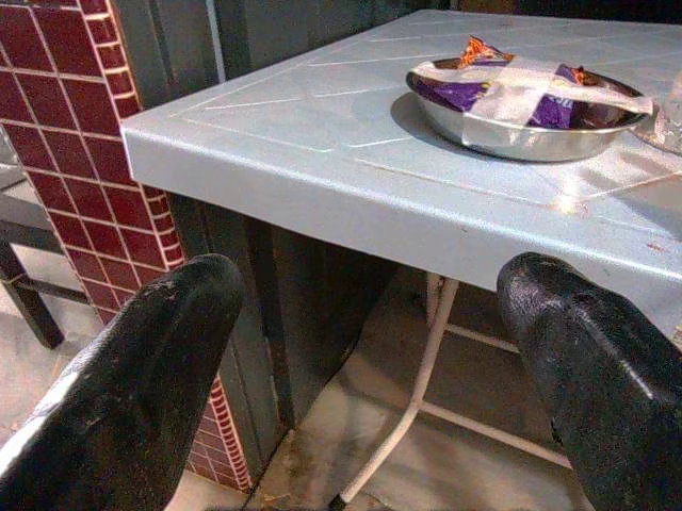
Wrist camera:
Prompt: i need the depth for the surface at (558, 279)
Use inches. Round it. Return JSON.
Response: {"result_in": 3}

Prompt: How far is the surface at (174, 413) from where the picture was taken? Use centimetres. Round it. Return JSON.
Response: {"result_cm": 7}

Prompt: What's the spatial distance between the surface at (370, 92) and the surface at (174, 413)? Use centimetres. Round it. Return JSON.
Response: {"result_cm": 38}

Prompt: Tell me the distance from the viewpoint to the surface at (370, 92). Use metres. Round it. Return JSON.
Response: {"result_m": 0.40}

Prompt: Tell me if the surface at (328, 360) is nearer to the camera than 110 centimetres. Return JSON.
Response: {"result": true}

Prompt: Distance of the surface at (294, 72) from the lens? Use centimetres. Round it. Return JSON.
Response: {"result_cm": 44}

